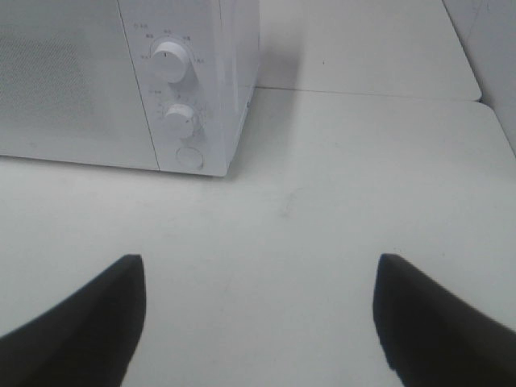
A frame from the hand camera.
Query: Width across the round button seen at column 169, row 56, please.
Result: roughly 3.8 cm
